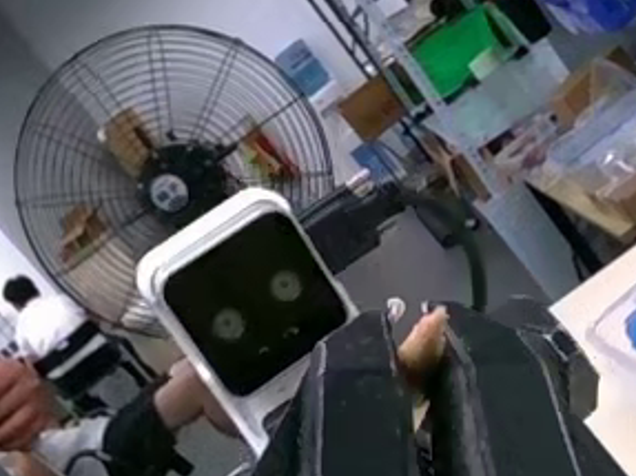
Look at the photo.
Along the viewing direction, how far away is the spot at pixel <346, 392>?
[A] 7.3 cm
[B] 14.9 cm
A
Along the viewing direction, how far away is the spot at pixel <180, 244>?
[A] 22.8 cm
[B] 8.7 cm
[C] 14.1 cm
A
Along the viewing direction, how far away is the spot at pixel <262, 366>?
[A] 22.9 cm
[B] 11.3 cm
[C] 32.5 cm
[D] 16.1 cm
A
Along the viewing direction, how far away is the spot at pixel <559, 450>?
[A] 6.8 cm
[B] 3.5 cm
A
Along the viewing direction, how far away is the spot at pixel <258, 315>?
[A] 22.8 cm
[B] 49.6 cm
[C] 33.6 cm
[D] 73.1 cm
A
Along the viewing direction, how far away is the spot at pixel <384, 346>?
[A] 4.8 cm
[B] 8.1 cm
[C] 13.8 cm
B
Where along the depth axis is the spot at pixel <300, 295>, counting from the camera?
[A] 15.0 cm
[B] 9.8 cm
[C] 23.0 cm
C
